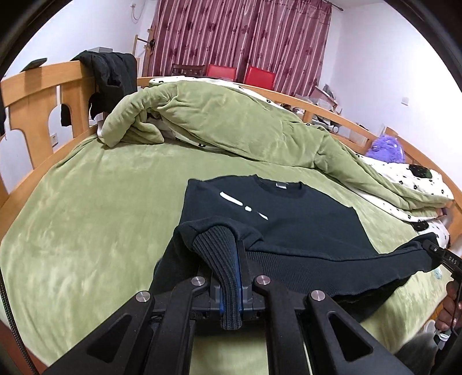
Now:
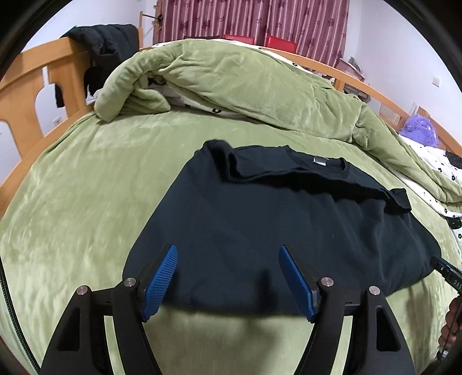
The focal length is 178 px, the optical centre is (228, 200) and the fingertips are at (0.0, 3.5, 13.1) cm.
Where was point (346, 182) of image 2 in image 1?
[301, 201]
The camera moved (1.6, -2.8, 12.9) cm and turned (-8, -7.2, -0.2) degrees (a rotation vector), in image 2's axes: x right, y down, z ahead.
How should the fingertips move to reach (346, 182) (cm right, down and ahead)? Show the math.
Match in image 1: (301, 201)
Lens distortion: too large to triangulate
Estimated depth ≈ 24.7 cm
Right of the camera ≈ 19.6 cm
Down from the camera ≈ -3.0 cm
Offset = (right, down, depth) − fingertips = (19.6, -3.0, 24.7) − (0.0, 3.5, 13.1) = (19.6, -6.5, 11.6) cm
Between the fingers? no
